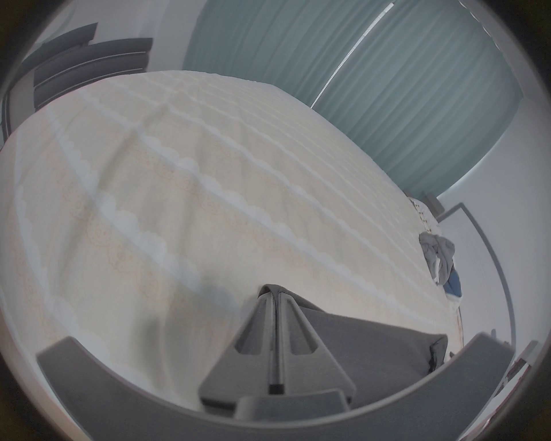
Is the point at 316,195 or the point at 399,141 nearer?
the point at 316,195

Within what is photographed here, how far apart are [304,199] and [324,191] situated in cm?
6.0

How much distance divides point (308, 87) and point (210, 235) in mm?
1561

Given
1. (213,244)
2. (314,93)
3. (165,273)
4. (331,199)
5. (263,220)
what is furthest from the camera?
(314,93)

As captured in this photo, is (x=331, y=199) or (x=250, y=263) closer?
(x=250, y=263)

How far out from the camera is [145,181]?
0.099 meters

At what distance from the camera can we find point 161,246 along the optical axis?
0.084 metres

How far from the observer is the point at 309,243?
0.505ft

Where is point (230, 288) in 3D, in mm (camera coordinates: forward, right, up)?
(95, -31, -47)

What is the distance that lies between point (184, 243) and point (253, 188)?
91mm

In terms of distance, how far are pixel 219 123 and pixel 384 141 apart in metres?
1.593

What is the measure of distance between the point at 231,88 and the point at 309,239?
0.498 meters

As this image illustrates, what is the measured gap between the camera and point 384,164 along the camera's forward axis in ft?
4.124

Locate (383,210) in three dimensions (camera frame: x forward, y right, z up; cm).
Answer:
(36.1, 30.8, 2.8)

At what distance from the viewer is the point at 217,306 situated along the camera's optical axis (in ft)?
0.278

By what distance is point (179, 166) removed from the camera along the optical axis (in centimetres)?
12.3

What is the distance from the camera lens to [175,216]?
3.93 inches

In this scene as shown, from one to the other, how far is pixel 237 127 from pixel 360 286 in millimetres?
288

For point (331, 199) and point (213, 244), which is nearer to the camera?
point (213, 244)

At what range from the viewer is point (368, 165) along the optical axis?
0.633 metres

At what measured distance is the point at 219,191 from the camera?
0.435ft

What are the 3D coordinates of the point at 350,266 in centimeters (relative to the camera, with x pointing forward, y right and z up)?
(16.8, 9.4, -5.6)

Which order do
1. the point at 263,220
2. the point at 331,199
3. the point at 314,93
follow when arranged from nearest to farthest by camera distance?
the point at 263,220, the point at 331,199, the point at 314,93
